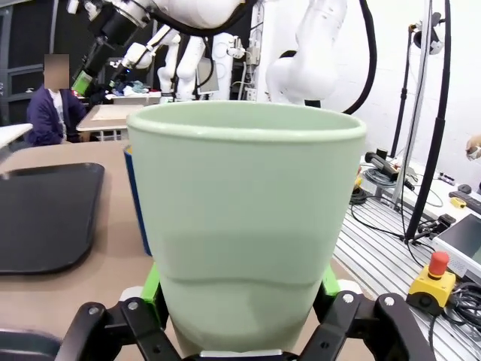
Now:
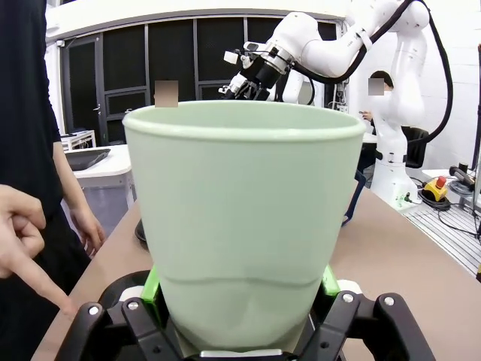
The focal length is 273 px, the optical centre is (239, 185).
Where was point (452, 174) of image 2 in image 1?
[368, 160]
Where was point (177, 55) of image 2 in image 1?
[83, 30]
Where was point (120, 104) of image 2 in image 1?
[23, 83]
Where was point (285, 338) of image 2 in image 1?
on the gripper
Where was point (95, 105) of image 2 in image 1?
out of view
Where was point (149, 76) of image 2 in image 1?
[53, 52]
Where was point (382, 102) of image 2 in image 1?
[282, 70]
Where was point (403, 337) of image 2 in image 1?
on the gripper
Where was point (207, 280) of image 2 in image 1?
moved
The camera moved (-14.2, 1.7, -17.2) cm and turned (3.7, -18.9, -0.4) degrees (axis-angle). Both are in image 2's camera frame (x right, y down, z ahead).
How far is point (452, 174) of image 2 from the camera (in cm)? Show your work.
In image 1: (368, 160)
Lens distortion: too large to triangulate
Depth by eye ≈ 94.2 cm
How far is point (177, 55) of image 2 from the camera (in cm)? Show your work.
In image 1: (83, 30)
Lens distortion: too large to triangulate
Depth by eye ≈ 415.6 cm
